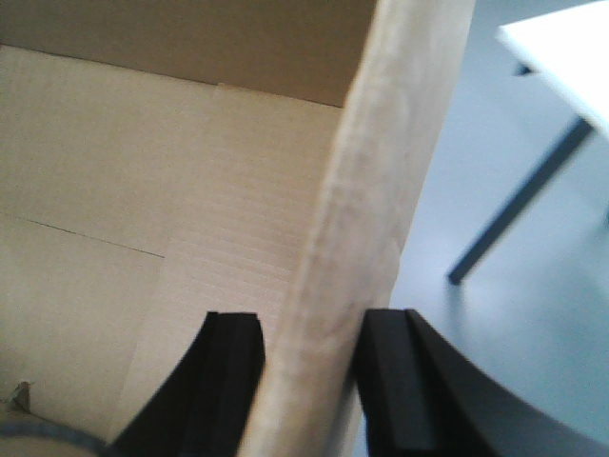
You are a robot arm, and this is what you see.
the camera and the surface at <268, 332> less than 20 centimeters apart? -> No
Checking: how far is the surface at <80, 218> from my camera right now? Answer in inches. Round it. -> Roughly 13 inches.
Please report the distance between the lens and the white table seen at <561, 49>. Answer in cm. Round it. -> That's 85 centimeters.
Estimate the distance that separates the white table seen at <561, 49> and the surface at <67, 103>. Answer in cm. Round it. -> Around 84 centimeters.
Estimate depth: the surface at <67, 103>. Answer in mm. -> Looks like 352 millimeters.
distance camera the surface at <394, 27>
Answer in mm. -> Around 89 millimeters.
